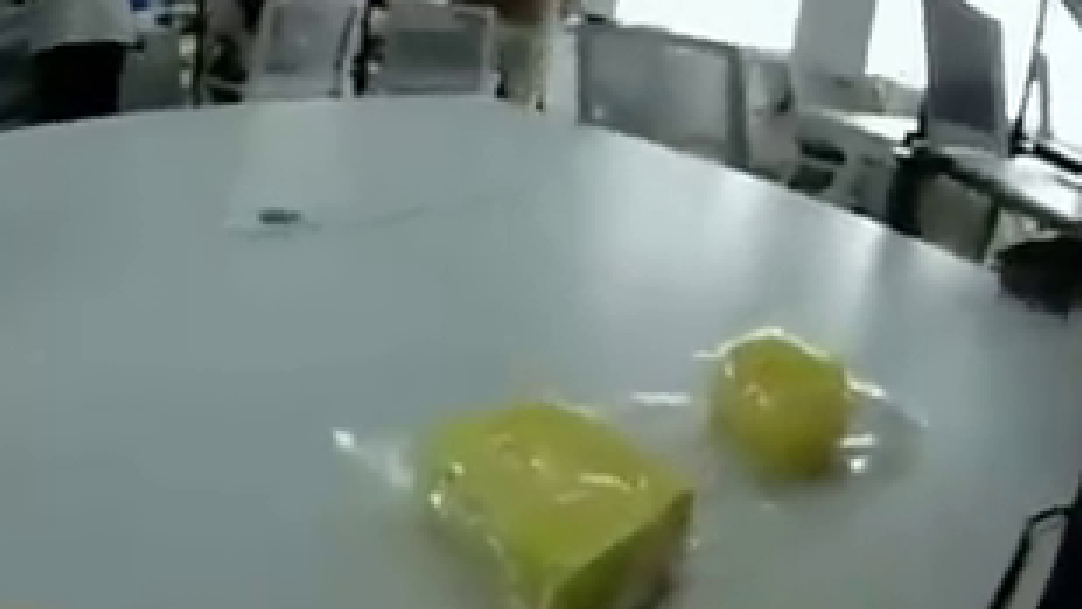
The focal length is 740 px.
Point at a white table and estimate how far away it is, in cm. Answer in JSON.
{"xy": [29, 414], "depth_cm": 30.4}
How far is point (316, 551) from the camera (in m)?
0.263
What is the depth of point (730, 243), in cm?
66.6
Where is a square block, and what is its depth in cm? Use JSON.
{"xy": [551, 505], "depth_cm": 25.0}
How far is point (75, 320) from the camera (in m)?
0.384
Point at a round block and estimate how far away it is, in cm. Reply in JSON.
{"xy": [779, 400], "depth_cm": 35.8}
